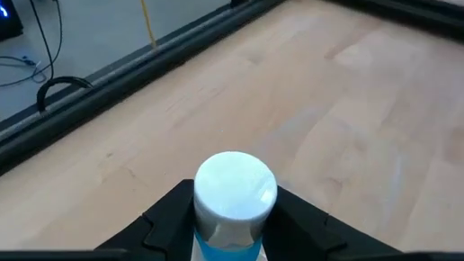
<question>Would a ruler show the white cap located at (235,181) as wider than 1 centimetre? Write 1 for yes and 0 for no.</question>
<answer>1</answer>
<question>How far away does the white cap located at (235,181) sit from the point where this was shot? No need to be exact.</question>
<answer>9 centimetres</answer>
